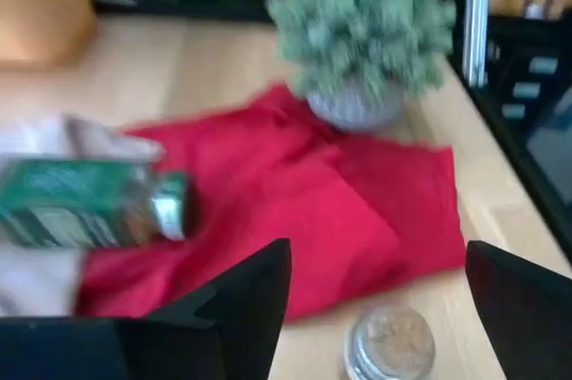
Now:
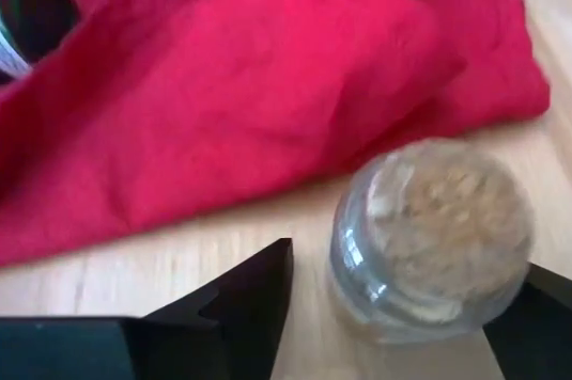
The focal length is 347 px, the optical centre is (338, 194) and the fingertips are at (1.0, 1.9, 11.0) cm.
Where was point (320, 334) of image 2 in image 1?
out of view
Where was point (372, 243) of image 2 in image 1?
[369, 349]
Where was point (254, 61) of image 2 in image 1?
[302, 242]
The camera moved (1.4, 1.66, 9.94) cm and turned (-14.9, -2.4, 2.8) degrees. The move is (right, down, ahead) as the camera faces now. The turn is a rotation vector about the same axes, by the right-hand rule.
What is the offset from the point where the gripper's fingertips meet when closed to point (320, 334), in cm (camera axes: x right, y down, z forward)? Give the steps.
Match in image 1: out of view, so can't triangulate
Estimated depth ≈ 10.3 cm
Right of the camera = (x − centre x) × depth / focal length = (320 − 338) × 10.3 / 347 = -0.5 cm
Down from the camera = (y − centre y) × depth / focal length = (334 − 194) × 10.3 / 347 = 4.2 cm
From the fingertips = (right, down, depth) − fingertips = (-0.5, 4.2, 10.3) − (1.0, 1.9, 11.0) = (-1.5, 2.3, -0.7) cm
Between the fingers? no
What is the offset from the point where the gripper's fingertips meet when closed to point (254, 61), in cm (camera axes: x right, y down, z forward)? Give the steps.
Match in image 1: (302, 242)
Lens distortion: small
Without the rotation = (302, 242) rotated by (14.9, 2.4, -2.8) degrees = (317, 153)
Disparity in y = 153 − 61 = 92 px
Pixels from centre = 153 − 194 = -41 px
Depth = (focal length × move down − pixels from centre × move ahead) / disparity = (347 × 1.66 − (-41) × 9.94) / 92 = (576.02 − (-407.54)) / 92 = 983.56 / 92 = 10.7 cm
Right of the camera = (x − centre x) × depth / focal length = (254 − 338) × 10.7 / 347 = -2.6 cm
Down from the camera = (y − centre y) × depth / focal length = (61 − 194) × 10.7 / 347 = -4.1 cm
From the fingertips = (right, down, depth) − fingertips = (-2.6, -4.1, 10.7) − (1.0, 1.9, 11.0) = (-3.6, -6.0, -0.3) cm
Between the fingers? no
